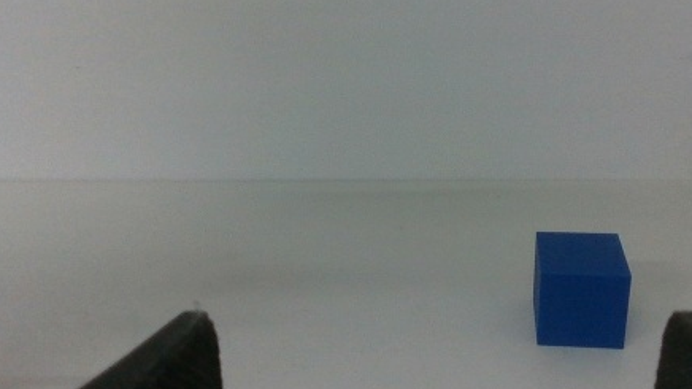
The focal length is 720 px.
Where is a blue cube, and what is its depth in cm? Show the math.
Pixel: (581, 269)
Edges: (579, 345), (584, 234)
Span in pixels = sqrt((584 - 579)^2 + (345 - 234)^2) = 111 px
True span ≈ 6.8 cm
Depth = focal length * true span / span in pixels = 720 * 6.8 / 111 = 44.1 cm
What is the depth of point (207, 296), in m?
0.497
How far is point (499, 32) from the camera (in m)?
0.610
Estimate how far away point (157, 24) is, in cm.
63.0
